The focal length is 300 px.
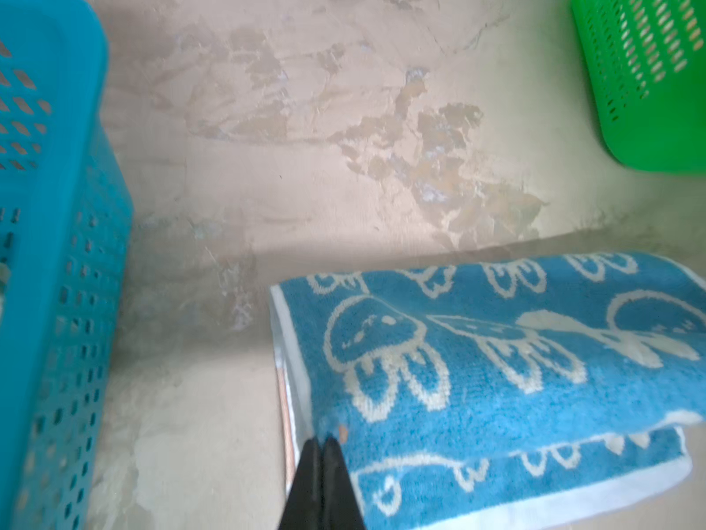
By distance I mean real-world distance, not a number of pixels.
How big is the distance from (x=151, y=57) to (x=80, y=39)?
0.484 feet

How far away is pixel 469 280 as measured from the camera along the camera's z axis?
0.197 metres

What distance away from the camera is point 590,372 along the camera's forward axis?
134 millimetres

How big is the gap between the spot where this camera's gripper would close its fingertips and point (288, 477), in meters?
0.106

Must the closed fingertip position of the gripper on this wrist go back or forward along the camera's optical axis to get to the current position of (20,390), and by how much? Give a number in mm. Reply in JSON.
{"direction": "back", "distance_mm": 25}

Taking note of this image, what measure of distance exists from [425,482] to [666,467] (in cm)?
15.6

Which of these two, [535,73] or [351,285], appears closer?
[351,285]

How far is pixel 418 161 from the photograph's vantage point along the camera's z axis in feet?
0.773

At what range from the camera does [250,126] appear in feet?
0.693

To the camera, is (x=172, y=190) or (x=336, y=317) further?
(x=172, y=190)

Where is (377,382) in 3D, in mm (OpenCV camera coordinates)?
(8, 40, 111)

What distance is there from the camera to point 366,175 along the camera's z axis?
224mm

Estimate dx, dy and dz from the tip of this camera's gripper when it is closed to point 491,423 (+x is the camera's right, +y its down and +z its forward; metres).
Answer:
(0.062, 0.007, 0.024)

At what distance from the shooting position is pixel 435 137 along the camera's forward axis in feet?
0.798

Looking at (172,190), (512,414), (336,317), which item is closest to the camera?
(512,414)

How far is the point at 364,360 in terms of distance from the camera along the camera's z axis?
119mm

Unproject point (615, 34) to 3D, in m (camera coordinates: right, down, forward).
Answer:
(0.207, -0.171, 0.254)

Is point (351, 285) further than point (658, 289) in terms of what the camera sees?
No

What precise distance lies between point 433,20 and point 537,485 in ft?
1.103

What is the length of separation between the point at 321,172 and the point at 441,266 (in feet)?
0.354

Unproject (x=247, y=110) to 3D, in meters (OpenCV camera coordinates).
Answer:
(-0.080, -0.109, 0.213)

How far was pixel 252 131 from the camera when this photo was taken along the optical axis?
0.211 m

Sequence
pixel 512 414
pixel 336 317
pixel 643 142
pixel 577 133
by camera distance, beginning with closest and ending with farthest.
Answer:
1. pixel 512 414
2. pixel 336 317
3. pixel 643 142
4. pixel 577 133

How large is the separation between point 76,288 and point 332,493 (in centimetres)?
12.2

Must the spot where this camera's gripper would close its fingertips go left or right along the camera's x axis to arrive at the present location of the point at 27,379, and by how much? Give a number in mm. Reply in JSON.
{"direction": "left", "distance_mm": 76}

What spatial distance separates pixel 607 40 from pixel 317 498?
0.364 metres

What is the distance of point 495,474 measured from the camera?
0.588 feet
